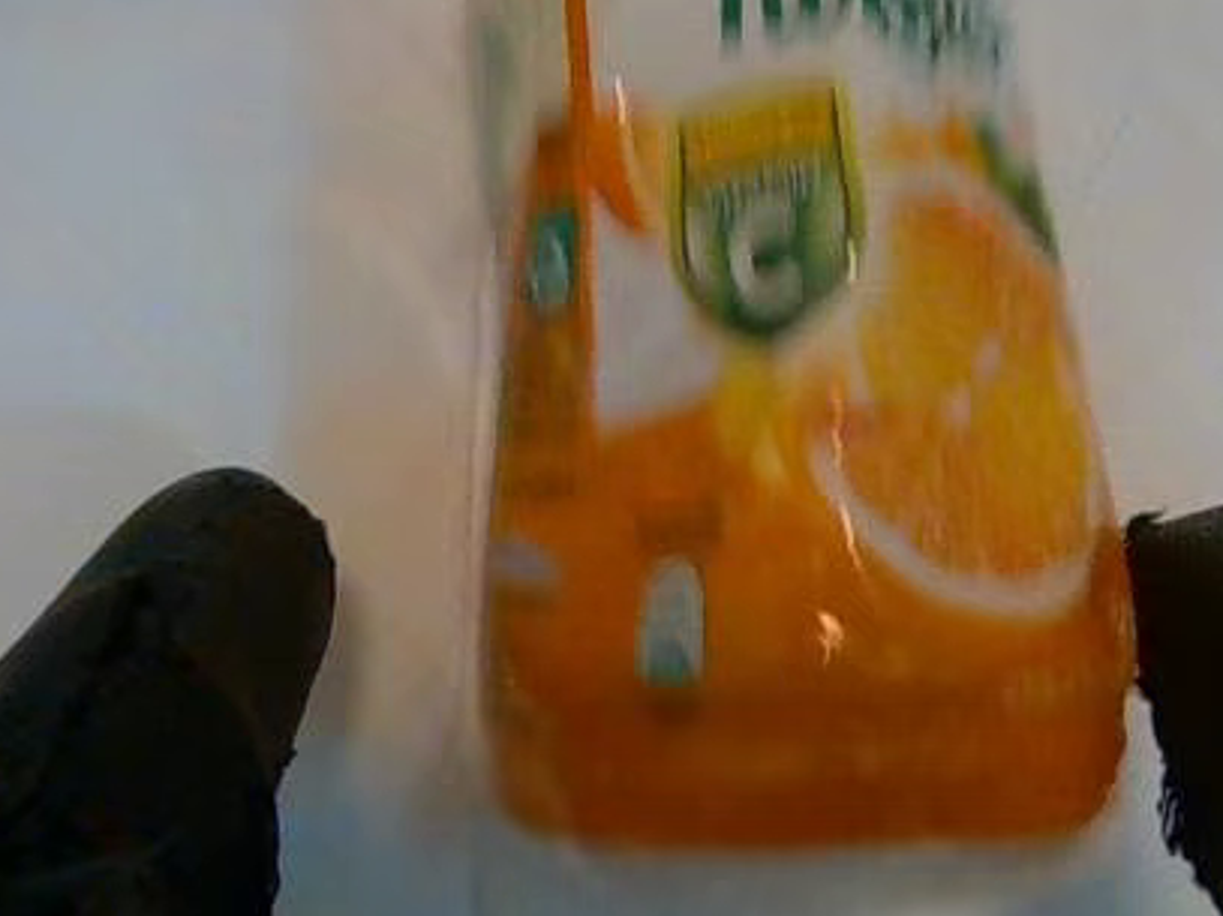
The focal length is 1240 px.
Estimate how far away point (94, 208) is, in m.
0.14
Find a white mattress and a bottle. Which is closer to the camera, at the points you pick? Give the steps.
White mattress: pixel (76, 163), depth: about 13.7 cm
Bottle: pixel (809, 581), depth: about 8.3 cm
Compare the depths: 8.3 < 13.7
Closer: bottle
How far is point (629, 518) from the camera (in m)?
0.09
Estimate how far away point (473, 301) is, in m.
0.14
